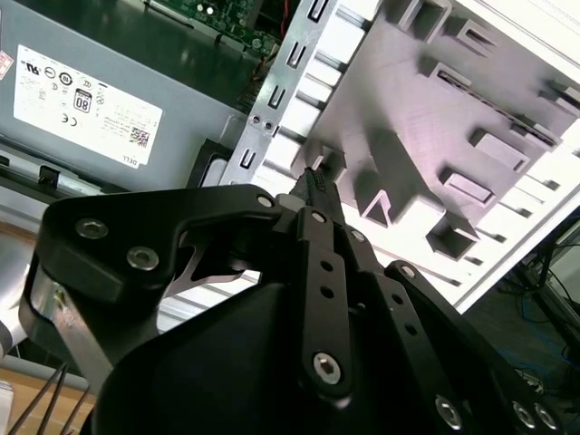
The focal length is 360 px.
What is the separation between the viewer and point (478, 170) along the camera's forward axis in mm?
370

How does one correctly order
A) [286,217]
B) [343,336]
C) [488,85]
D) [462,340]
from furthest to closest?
[488,85], [286,217], [462,340], [343,336]

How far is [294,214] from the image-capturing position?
0.127 meters

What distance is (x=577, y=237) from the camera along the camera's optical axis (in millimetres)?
1207

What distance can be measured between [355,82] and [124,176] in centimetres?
22.1

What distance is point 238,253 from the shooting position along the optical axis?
0.110 m

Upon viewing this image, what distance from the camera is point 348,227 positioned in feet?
0.429

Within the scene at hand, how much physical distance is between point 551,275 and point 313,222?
1.324m

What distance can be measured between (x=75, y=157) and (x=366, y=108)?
0.249 meters

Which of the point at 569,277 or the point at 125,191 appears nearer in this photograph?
the point at 125,191

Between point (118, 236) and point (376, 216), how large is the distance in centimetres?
32.3

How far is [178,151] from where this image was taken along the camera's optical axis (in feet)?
0.690

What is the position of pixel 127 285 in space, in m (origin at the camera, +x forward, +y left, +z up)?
(0.068, 0.031, -0.013)

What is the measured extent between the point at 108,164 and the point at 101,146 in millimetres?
12

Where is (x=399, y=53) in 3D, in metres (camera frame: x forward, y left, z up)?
(0.316, -0.098, 0.144)

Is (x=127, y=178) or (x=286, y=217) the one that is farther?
(x=127, y=178)

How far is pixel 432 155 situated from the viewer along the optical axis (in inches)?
14.30

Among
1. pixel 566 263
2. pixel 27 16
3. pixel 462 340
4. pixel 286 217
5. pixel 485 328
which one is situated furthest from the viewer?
pixel 485 328

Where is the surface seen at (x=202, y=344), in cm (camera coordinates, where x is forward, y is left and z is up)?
(6.5, 1.6, -2.4)

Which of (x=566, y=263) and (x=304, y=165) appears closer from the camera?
(x=304, y=165)

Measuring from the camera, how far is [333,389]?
0.061 metres

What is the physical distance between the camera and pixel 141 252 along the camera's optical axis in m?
0.076

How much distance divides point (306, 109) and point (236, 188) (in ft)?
0.842
